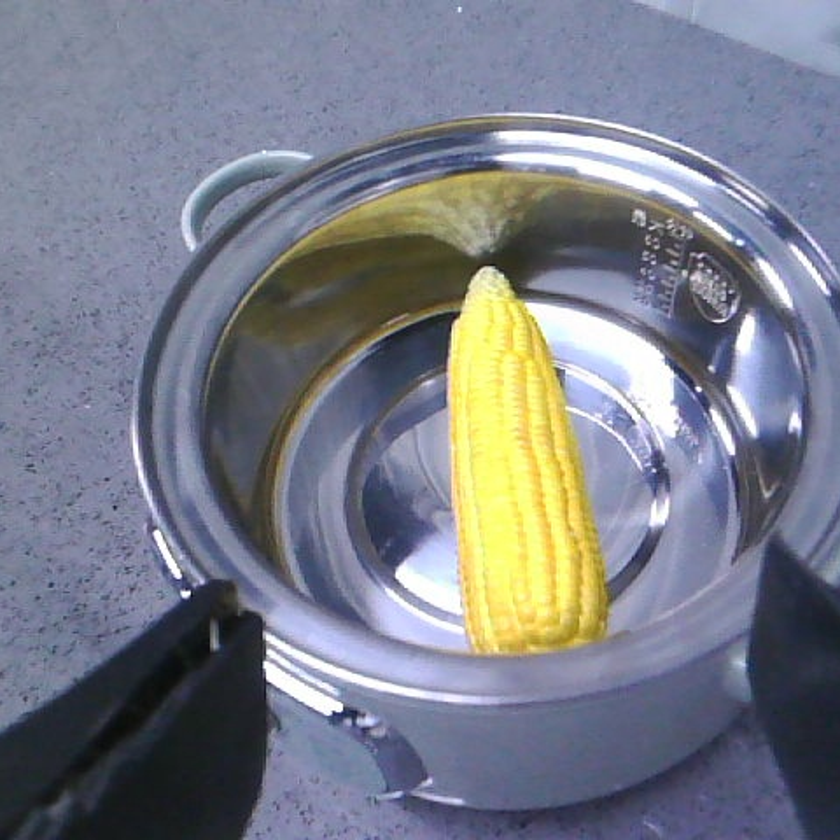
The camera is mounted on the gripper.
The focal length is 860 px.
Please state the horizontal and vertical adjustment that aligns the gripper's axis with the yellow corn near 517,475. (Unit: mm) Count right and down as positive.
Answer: [7, 59]
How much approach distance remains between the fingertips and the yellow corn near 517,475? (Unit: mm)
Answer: 174
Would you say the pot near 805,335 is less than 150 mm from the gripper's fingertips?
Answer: No
